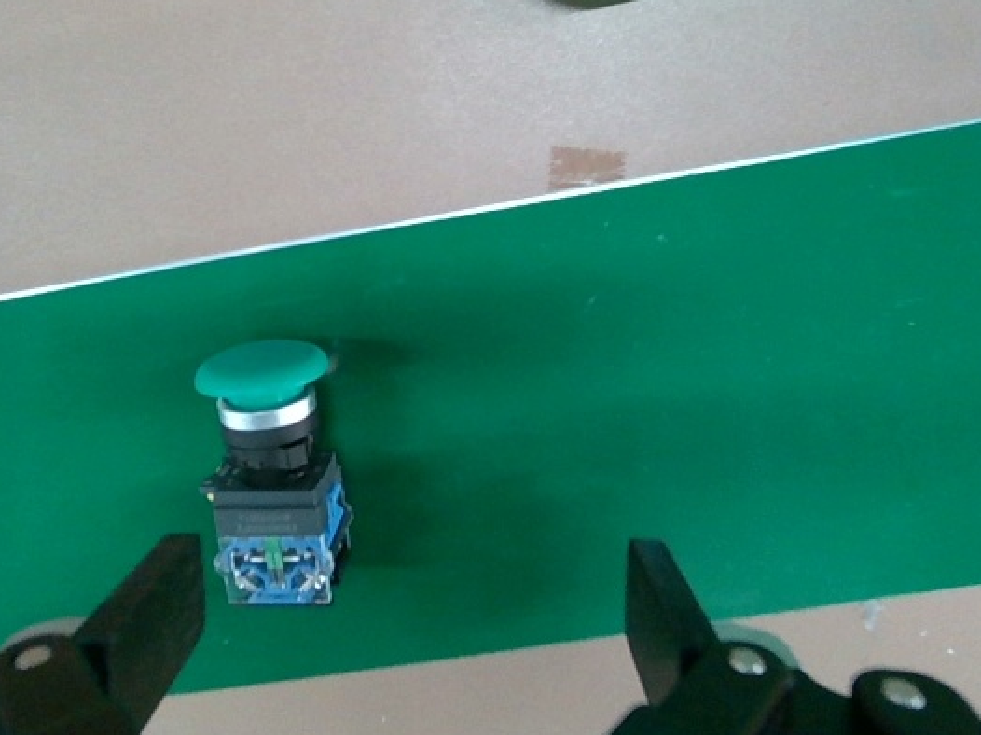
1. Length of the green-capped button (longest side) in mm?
40 mm
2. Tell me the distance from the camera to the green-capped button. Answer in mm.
215 mm
